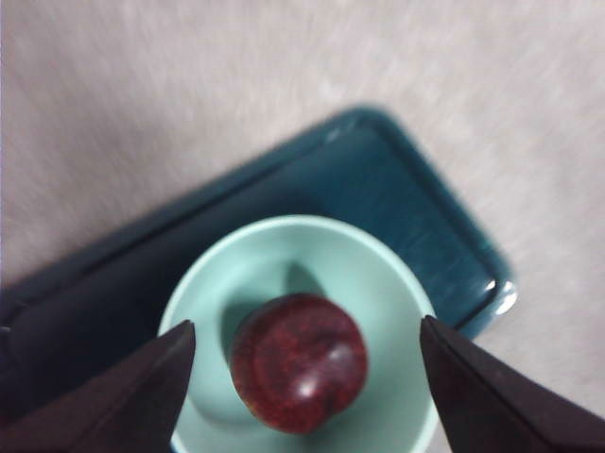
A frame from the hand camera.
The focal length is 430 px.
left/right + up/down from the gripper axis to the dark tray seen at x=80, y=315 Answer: 11.5 cm to the left, then 4.6 cm down
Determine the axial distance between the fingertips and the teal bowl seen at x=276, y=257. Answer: ~9.9 cm
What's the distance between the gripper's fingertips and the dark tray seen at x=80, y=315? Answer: ~14.8 cm
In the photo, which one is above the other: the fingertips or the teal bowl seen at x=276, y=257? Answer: the teal bowl seen at x=276, y=257
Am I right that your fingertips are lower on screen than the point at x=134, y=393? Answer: no
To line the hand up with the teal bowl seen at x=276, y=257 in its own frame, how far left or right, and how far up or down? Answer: 1.8 cm to the left, then 2.2 cm down
